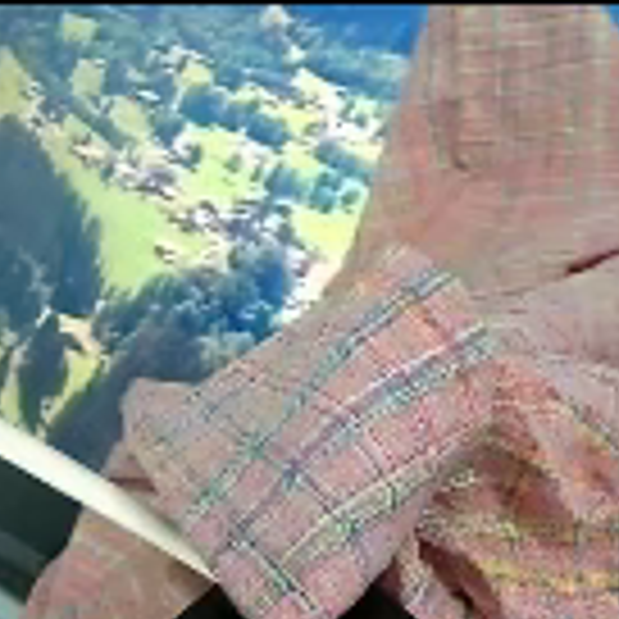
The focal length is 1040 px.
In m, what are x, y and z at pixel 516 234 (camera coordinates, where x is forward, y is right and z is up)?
(0.443, 0.086, 0.031)

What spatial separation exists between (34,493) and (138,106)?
0.20 m

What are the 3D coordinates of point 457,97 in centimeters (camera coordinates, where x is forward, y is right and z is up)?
(48.1, 6.6, 9.3)

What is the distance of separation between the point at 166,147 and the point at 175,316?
86 mm

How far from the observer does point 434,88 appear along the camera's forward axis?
1.601ft

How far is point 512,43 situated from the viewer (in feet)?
1.56

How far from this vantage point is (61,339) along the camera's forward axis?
53.4cm

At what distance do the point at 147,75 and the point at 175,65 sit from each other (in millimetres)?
16

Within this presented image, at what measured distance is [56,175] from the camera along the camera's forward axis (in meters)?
0.55

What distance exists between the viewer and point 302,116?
51.3 centimetres

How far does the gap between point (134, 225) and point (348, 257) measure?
0.12 m

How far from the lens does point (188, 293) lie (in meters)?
0.52

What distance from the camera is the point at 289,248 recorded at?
50.1 cm

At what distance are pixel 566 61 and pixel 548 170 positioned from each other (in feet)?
0.16

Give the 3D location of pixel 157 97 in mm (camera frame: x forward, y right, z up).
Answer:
(542, -77, 106)

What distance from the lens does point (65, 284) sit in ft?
1.77

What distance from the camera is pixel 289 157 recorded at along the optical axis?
511 millimetres

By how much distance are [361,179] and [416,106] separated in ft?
0.13
